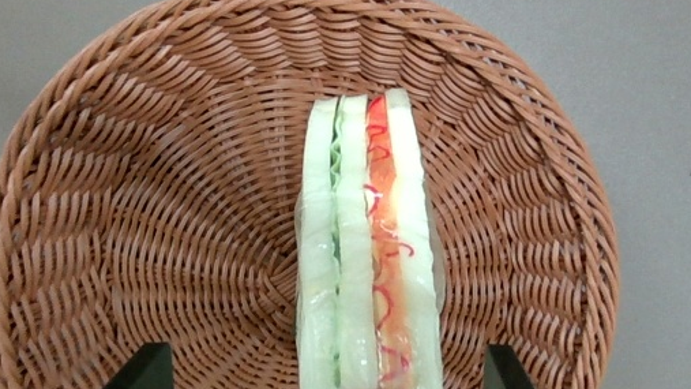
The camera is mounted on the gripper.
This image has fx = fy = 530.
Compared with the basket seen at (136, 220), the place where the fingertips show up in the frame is lower.
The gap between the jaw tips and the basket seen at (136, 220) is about 0.16 metres.
